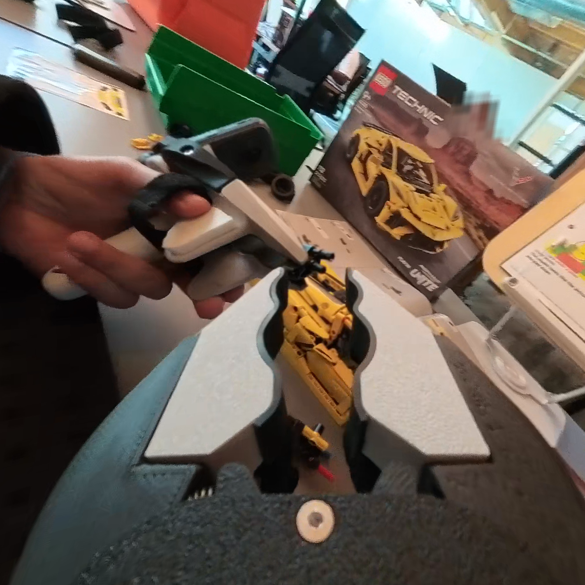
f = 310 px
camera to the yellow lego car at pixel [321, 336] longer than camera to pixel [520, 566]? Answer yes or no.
yes
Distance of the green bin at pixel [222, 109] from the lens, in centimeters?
The camera is 54.9cm from the green bin at pixel [222, 109].
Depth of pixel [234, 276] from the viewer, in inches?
8.0in or so.
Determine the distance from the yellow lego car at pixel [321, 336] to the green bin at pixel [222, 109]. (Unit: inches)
Estimated: 17.9in.
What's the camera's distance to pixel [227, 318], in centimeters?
Roughly 10.4cm from the viewpoint.
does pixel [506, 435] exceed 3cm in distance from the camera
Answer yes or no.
yes
